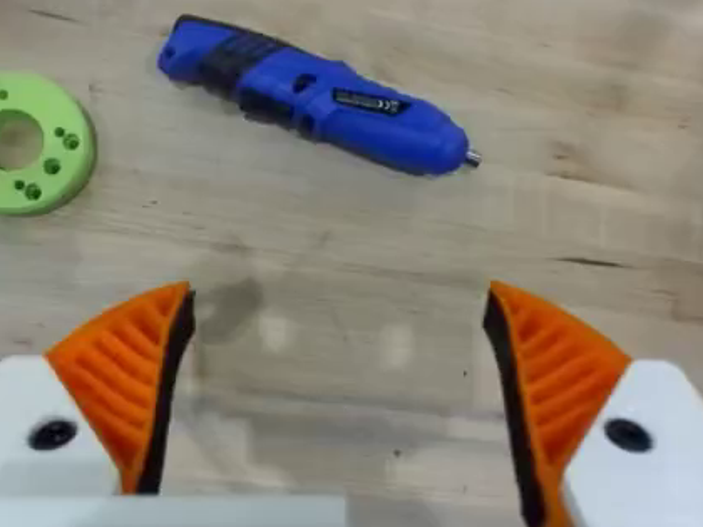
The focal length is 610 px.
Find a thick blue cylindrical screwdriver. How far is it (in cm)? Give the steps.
Position in the image: (317, 96)
Endpoints: (164, 42), (479, 156)
Span in pixels = √((479 - 164)² + (156 - 42)²) = 335 px
True span ≈ 22.0 cm
Distance from the camera = focal length · true span / span in pixels = 610 · 22.0 / 335 = 40.1 cm
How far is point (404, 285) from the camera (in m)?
0.42
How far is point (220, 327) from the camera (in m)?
0.40
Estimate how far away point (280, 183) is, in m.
0.41
